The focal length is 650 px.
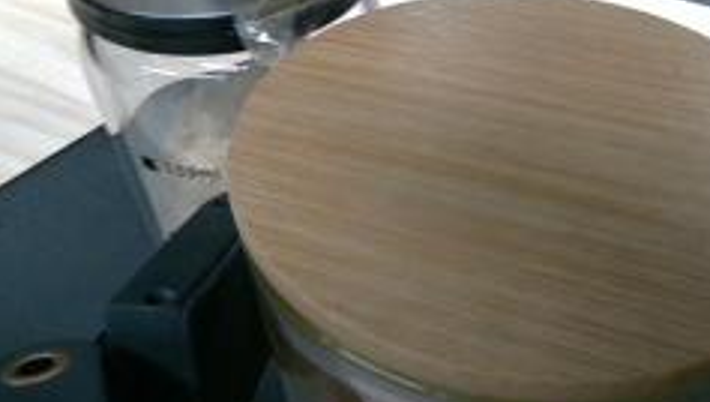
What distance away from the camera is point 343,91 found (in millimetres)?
79

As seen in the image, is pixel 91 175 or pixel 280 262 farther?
pixel 91 175

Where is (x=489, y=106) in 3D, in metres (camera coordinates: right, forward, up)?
(0.016, 0.075, 0.011)

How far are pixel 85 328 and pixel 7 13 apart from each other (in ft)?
0.702

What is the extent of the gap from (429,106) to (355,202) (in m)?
0.017

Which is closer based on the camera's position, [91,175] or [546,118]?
[546,118]

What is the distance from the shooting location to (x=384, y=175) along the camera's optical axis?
6.8 cm

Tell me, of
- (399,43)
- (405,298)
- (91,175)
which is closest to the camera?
(405,298)

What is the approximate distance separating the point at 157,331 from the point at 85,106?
0.766 ft

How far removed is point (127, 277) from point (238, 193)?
0.155 meters

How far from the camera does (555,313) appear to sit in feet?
0.182

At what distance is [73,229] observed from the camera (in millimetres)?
226

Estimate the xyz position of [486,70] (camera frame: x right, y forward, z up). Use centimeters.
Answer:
(1.7, 8.0, 1.6)

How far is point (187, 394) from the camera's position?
0.072m

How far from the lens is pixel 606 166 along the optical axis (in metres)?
0.067

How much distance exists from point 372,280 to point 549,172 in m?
0.023

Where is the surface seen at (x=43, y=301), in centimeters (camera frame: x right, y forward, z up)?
(-9.1, 20.4, -2.9)

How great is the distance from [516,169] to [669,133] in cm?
1.9

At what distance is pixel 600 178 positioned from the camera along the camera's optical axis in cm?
6.6

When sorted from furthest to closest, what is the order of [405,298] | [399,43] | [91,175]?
[91,175] > [399,43] > [405,298]

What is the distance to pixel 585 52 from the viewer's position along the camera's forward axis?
0.268 feet

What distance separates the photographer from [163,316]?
0.226 ft
